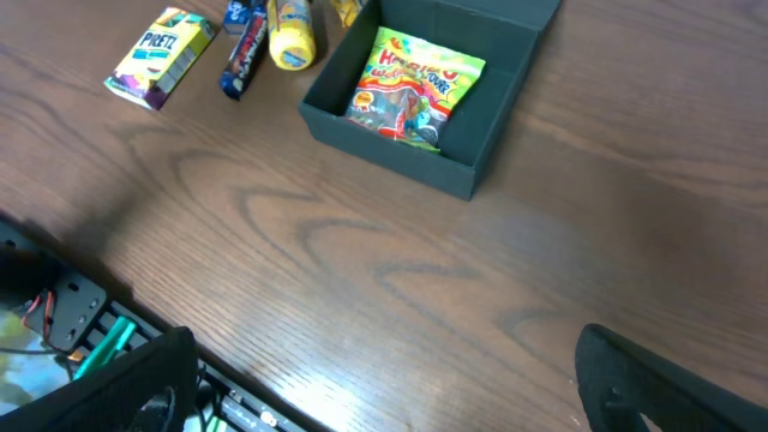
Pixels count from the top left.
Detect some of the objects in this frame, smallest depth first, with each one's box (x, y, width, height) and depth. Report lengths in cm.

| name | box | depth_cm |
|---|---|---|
| dark green box | [299, 0, 260, 199] | 42.5 |
| colorful candy bag | [344, 26, 141, 126] | 45.4 |
| yellow bottle | [268, 0, 48, 71] | 48.4 |
| dark blue candy bar | [220, 1, 48, 100] | 49.8 |
| yellow juice box | [104, 7, 110, 102] | 51.2 |

